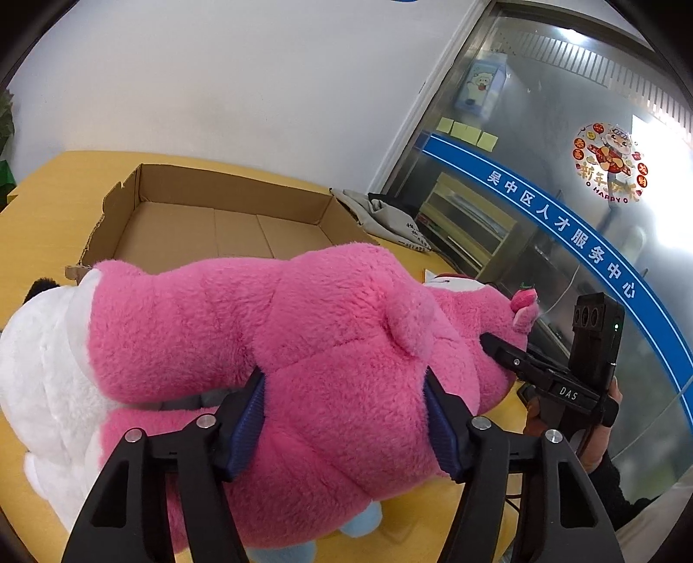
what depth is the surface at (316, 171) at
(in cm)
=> 101.8 centimetres
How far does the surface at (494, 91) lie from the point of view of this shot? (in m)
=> 0.704 metres
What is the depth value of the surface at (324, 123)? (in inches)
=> 34.6 inches
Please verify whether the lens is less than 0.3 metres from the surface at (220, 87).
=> no
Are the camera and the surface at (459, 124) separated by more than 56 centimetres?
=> yes
